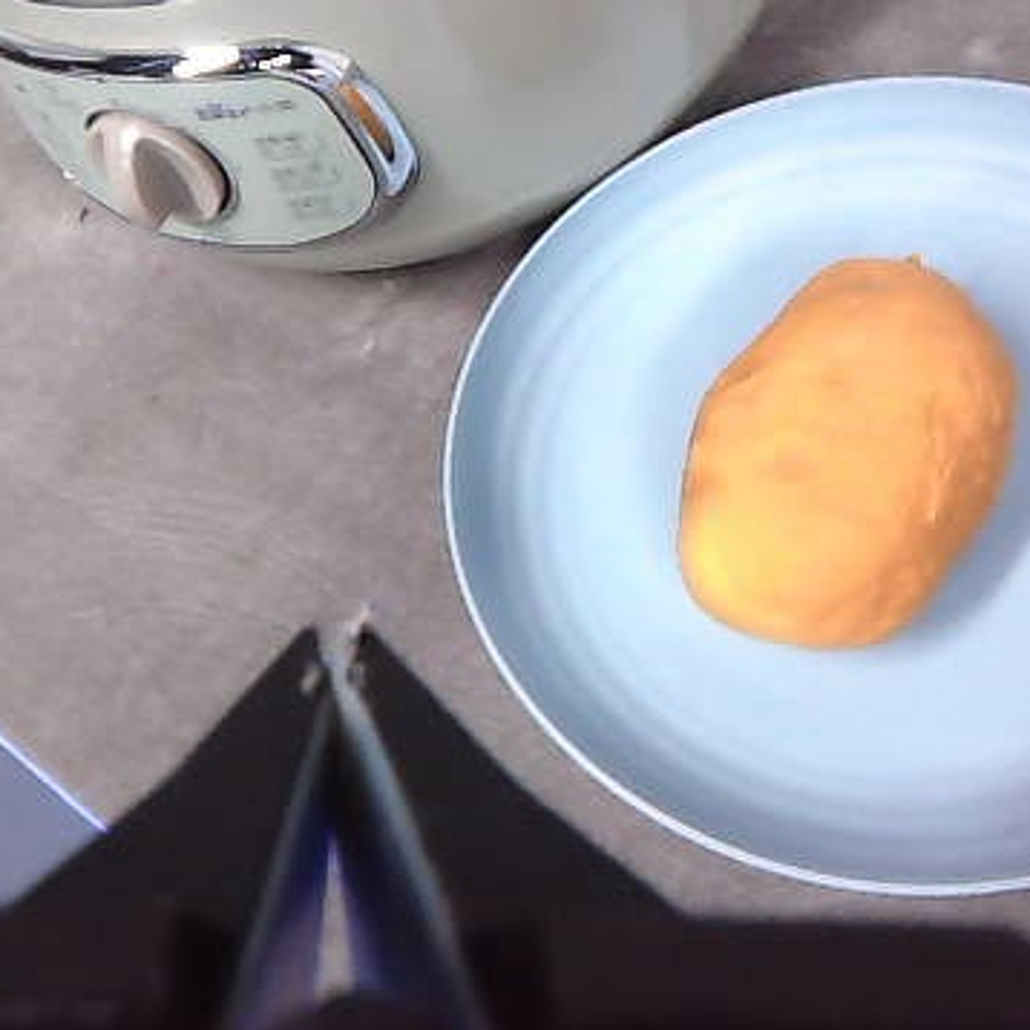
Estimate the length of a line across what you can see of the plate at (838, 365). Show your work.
Physical size ≈ 19.7 cm
Opposite edges: (838, 84), (838, 884)
Apparent size = 884 - 84 = 800 px
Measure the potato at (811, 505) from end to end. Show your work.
Physical size ≈ 8.8 cm
Opposite edges: (730, 623), (962, 290)
Apparent size = √((962 - 730)² + (623 - 290)²) = 406 px
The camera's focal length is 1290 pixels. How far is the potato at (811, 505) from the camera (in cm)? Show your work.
Distance = focal length · physical size / apparent size = 1290 · 8.8 / 406 = 28.0 cm
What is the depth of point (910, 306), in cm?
27.6
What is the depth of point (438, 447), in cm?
36.5
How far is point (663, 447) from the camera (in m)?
0.335
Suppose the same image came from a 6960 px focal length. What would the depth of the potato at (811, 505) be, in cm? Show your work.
Distance = focal length · physical size / apparent size = 6960 · 8.8 / 406 = 150.9 cm
